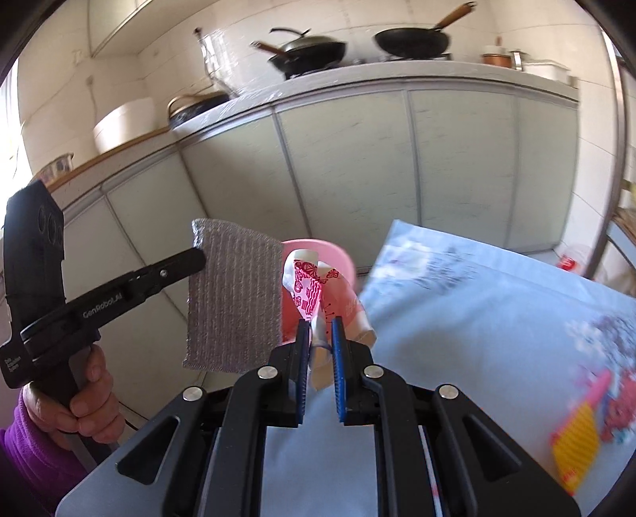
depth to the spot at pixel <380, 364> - 21.9 cm
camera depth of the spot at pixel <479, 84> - 46.8 cm
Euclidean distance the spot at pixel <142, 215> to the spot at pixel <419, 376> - 73.7 cm
